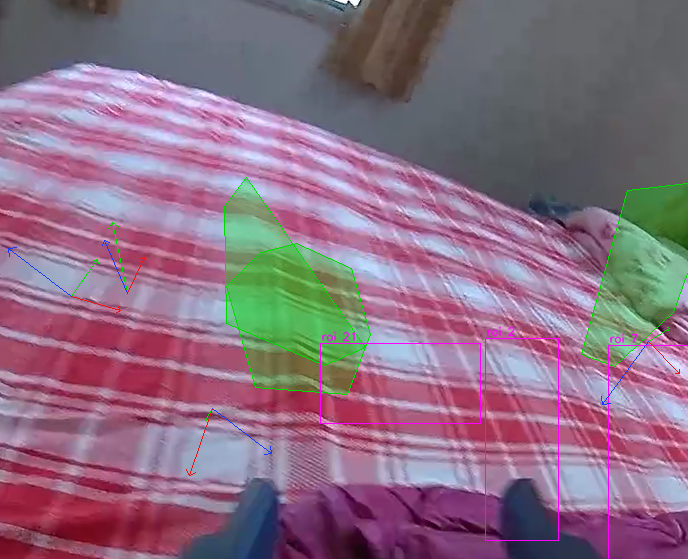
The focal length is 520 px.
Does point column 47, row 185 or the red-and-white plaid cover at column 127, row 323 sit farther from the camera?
point column 47, row 185
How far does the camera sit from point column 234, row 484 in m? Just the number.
0.287
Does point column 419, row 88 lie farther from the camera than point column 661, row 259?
yep
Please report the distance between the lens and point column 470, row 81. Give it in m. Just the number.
2.006
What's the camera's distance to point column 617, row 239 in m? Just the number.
1.168
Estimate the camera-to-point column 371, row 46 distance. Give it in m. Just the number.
1.857
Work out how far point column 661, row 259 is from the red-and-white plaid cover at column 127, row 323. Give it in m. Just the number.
1.160
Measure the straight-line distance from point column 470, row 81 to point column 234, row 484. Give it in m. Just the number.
2.042
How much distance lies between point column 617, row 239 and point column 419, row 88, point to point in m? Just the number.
1.139
